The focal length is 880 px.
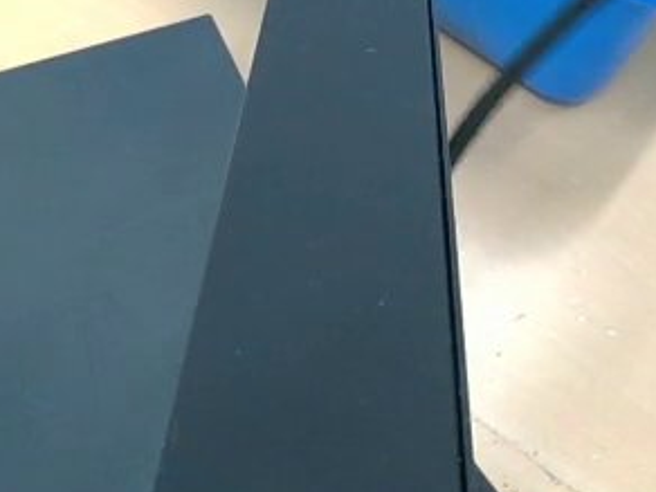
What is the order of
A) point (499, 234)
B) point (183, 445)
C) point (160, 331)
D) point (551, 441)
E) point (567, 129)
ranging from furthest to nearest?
point (567, 129) → point (499, 234) → point (551, 441) → point (160, 331) → point (183, 445)

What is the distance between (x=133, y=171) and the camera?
0.389m

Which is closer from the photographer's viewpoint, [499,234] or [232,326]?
[232,326]

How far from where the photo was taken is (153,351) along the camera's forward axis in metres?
0.352

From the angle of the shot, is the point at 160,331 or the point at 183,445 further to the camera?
the point at 160,331

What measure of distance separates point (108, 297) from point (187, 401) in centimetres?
28.5

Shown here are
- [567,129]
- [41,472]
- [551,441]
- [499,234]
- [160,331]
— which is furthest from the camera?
[567,129]

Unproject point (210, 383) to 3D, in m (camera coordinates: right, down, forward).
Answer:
(-0.012, 0.014, 0.088)

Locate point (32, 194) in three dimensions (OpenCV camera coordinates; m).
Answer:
(-0.123, -0.021, 0.381)

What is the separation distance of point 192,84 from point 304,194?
314 millimetres

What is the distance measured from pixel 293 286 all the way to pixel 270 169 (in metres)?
0.022

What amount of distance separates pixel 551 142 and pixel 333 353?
401 millimetres

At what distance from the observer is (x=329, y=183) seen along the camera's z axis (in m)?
0.111

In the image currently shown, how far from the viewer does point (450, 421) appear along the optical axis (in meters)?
0.083

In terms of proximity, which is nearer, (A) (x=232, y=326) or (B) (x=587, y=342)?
(A) (x=232, y=326)

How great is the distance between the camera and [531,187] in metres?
0.454

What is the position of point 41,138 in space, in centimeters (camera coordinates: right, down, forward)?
(-12.3, -4.5, 39.4)

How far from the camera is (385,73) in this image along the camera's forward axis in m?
0.130

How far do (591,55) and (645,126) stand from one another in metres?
0.072

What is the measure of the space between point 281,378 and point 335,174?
0.110 feet

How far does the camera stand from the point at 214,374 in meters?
0.089

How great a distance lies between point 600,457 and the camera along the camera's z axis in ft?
1.275

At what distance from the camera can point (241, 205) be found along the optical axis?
4.28 inches
